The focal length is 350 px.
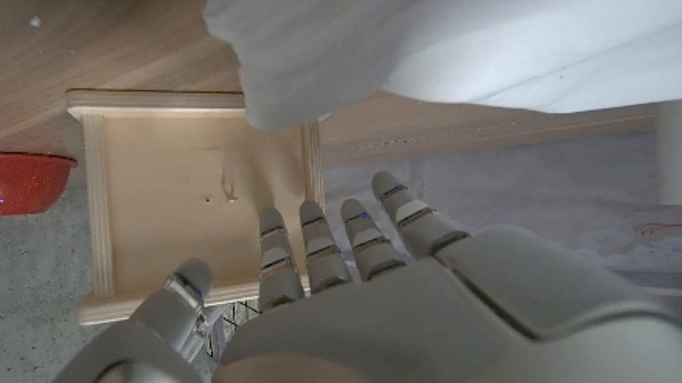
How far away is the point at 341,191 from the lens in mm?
790

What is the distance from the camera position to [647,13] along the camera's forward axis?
0.117 meters

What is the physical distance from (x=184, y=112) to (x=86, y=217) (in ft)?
3.053

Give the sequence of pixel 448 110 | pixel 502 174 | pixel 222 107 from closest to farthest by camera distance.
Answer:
pixel 222 107
pixel 448 110
pixel 502 174

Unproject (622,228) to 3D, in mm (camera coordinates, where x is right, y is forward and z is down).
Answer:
(418, 596, 53)

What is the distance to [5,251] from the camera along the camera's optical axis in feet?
2.279

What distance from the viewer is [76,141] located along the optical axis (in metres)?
0.274

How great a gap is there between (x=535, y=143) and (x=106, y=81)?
64.2 cm

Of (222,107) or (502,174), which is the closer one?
(222,107)

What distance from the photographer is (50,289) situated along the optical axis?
0.770 meters

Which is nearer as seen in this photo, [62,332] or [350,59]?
[350,59]

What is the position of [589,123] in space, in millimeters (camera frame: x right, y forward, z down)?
(283, 455, -72)

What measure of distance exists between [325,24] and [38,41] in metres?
0.114

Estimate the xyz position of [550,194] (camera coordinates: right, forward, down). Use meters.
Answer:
(0.339, 0.633, 0.006)

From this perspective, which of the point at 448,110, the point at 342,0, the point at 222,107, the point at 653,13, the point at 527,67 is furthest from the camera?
the point at 448,110

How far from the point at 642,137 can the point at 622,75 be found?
49.3 cm

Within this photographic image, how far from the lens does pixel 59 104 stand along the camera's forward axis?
179mm

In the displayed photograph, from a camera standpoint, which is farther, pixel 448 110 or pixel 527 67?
pixel 448 110

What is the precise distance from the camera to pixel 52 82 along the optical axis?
147mm

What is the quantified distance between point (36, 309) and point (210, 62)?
3.163ft

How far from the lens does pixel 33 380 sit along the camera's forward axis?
0.724 m

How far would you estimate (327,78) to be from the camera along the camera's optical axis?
9.3cm
